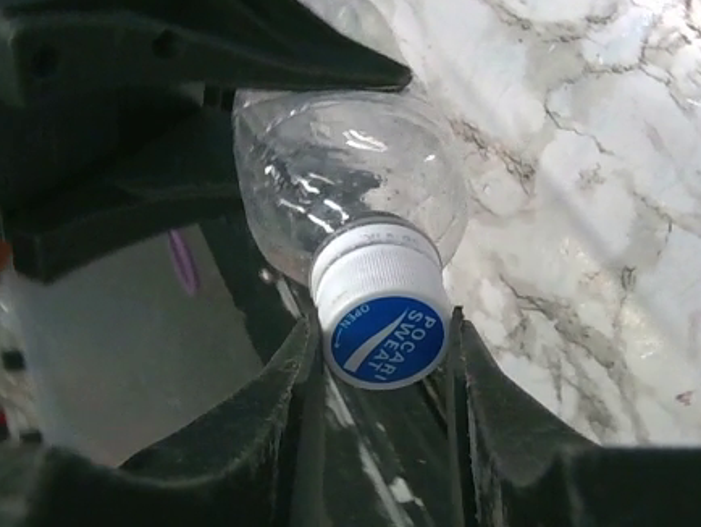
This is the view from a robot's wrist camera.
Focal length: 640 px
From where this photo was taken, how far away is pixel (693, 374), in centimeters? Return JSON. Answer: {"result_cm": 31.0}
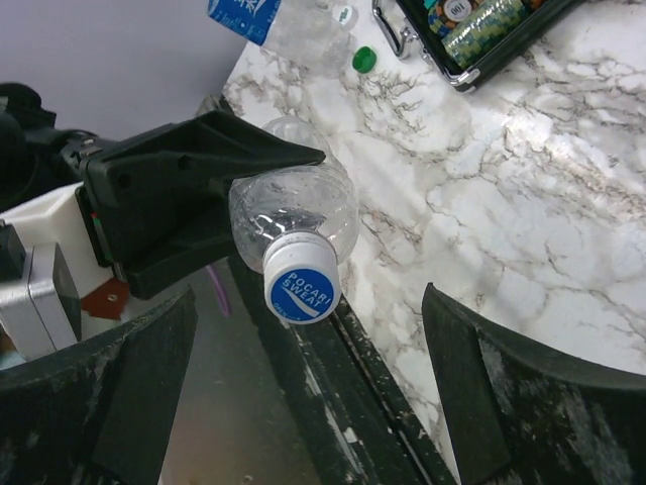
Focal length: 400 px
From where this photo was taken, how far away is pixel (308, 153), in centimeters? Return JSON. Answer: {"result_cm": 24.1}
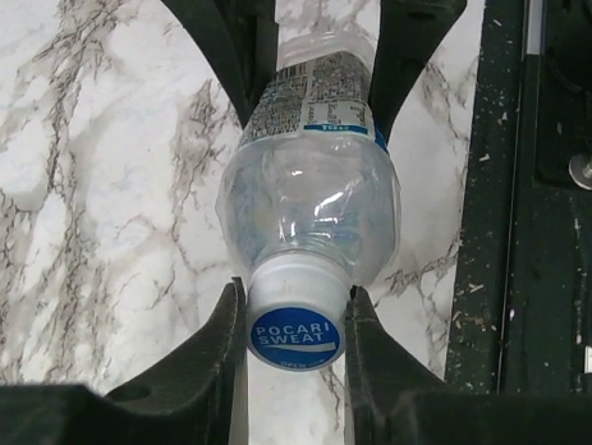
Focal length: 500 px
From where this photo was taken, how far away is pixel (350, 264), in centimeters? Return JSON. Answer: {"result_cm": 15.4}
